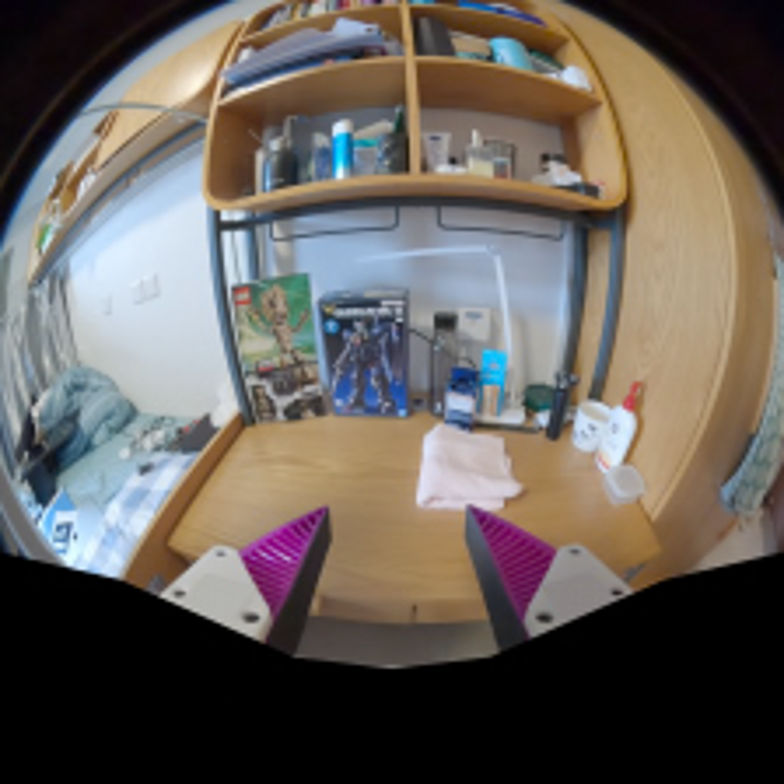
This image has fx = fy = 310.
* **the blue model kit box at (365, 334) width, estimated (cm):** 19.5
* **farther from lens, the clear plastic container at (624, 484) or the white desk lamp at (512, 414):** white desk lamp
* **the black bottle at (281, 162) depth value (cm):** 44.0
